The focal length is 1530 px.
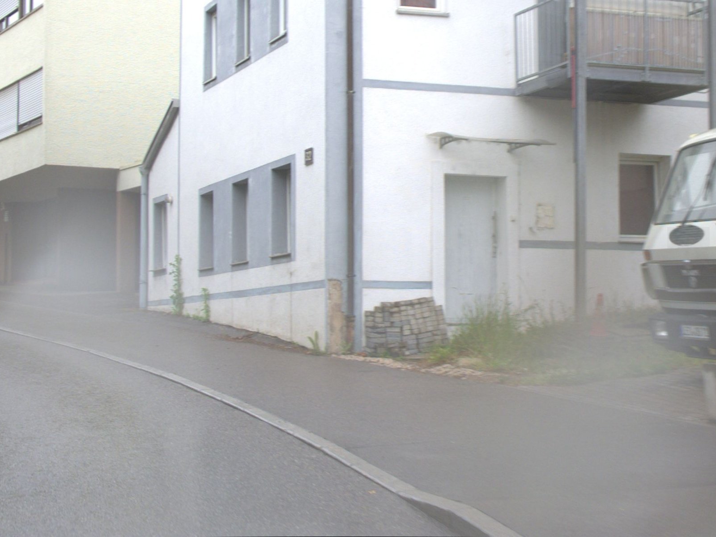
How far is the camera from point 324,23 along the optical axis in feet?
65.2

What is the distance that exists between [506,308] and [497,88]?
2.86 metres

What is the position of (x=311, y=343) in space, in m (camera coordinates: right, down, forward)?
(-0.61, 0.98, 20.02)

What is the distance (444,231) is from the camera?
1962 centimetres

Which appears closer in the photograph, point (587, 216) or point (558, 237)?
point (587, 216)

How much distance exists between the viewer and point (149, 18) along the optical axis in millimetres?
35328

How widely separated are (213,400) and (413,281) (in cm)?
508

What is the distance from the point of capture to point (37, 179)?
35.9 m

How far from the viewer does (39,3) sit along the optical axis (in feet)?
120

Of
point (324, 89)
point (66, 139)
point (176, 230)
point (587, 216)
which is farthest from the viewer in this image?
point (66, 139)

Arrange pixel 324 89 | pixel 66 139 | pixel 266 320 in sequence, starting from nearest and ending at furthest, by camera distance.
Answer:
1. pixel 324 89
2. pixel 266 320
3. pixel 66 139

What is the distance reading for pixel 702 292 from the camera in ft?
42.8

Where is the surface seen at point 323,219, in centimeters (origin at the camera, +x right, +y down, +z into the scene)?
(-44, -63, 1964)

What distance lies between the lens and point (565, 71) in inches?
884

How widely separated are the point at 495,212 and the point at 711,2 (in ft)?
14.5

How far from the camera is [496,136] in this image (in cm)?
1996

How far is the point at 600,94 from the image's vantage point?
19463mm

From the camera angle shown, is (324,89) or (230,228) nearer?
(324,89)

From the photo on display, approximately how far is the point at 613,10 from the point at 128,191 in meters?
21.6

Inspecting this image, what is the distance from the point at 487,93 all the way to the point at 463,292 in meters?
2.59

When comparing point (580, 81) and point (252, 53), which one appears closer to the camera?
point (580, 81)

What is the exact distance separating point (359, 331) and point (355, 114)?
2.71 meters

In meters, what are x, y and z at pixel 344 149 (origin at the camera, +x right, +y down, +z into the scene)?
(-0.17, -1.48, 19.25)
